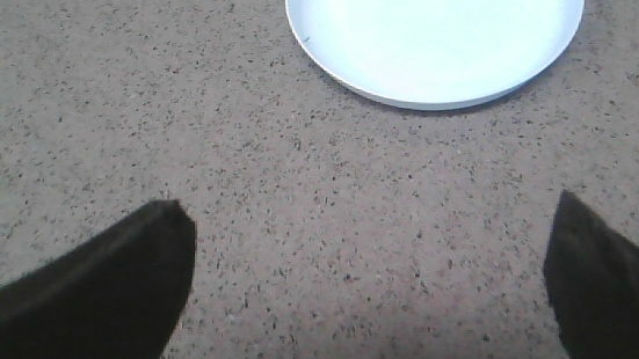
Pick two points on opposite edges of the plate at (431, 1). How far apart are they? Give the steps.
Actual span ≈ 18.0 cm
Edges: (285, 2), (582, 2)
Apparent span = 582 − 285 = 297 px
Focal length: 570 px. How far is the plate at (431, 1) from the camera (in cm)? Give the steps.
Depth = focal length × actual span ÷ apparent span = 570 × 18.0 ÷ 297 = 34.5 cm
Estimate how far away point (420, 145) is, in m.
0.31
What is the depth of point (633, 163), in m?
0.30
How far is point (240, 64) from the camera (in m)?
0.35
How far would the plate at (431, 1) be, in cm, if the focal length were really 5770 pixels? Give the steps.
Depth = focal length × actual span ÷ apparent span = 5770 × 18.0 ÷ 297 = 349.7 cm
